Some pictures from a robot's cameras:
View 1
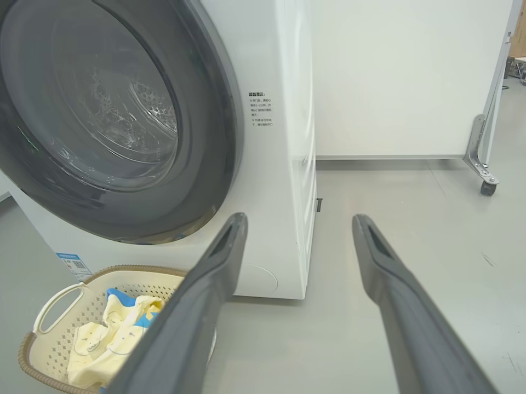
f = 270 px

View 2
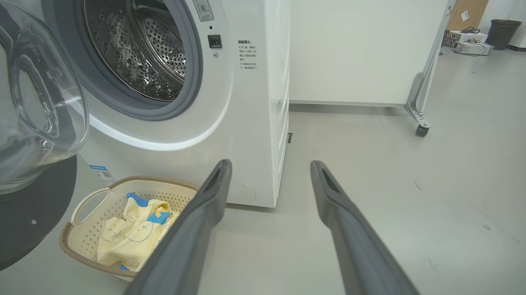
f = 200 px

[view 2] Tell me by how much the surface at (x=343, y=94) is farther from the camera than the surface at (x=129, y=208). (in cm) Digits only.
46.7
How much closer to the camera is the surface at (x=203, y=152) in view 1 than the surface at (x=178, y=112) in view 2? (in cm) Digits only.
6.1
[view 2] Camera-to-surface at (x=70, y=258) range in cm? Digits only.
48.9
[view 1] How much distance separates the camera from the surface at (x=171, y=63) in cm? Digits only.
31.2
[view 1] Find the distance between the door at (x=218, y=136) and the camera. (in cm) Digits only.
33.2
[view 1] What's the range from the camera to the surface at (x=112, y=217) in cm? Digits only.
46.8
